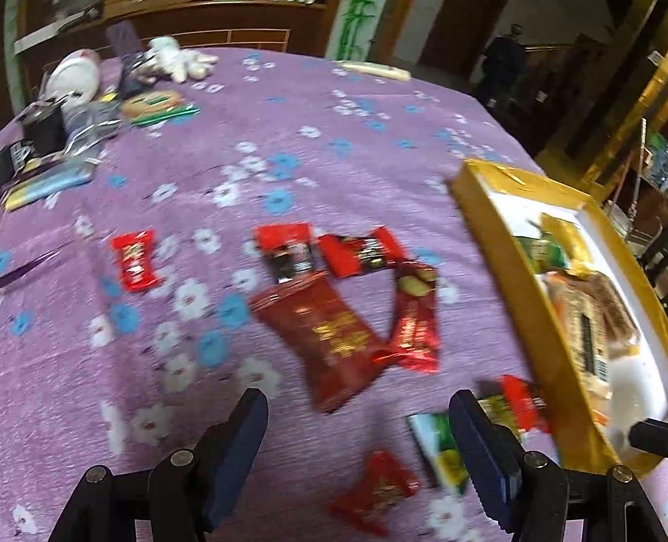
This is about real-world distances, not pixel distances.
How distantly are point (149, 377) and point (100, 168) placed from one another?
0.223m

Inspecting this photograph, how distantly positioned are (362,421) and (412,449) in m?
0.032

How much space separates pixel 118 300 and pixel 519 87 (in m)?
3.710

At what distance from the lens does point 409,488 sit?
125 millimetres

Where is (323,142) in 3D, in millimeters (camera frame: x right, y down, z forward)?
(-13, -138, 327)

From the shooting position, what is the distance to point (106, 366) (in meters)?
0.123

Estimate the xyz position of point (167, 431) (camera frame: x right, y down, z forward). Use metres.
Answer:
(-0.084, 0.075, 0.128)

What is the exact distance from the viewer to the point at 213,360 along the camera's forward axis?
0.161 metres

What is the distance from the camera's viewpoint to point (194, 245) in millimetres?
204

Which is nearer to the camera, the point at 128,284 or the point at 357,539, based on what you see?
the point at 357,539

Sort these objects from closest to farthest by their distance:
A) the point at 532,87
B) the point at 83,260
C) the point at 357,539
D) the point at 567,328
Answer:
1. the point at 357,539
2. the point at 83,260
3. the point at 567,328
4. the point at 532,87

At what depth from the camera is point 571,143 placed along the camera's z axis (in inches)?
63.10

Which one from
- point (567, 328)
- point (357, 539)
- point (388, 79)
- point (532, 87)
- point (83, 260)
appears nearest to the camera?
point (357, 539)

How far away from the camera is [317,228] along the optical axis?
238 mm

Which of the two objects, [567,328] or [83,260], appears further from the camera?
[567,328]

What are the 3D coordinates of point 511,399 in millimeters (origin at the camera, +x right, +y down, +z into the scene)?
(102, 72, 153)

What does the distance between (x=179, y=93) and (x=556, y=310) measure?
1.642 ft

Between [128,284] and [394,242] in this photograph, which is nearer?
[128,284]

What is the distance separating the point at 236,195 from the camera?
0.769 ft

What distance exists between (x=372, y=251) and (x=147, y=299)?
0.495ft

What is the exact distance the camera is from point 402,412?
16.4cm

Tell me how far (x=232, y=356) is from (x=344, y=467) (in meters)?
0.084

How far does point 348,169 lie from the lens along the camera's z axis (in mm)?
300
